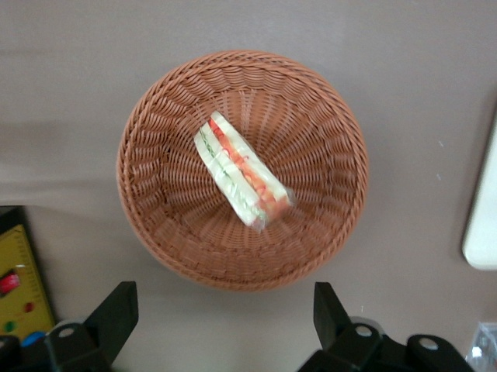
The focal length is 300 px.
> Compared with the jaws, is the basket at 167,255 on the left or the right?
left
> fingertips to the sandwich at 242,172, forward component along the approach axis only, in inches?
5.6 in or so.
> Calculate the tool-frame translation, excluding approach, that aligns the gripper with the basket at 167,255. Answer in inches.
Aligning the claw with the basket at 167,255 in the gripper frame takes 3.7 in to the left and 2.6 in down.
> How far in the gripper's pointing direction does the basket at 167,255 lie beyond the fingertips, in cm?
Looks like 21.3 cm.
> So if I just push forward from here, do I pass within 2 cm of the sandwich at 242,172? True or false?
False.
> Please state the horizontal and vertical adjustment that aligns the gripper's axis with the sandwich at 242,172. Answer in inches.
Move 0.2 in to the right and 1.8 in up.
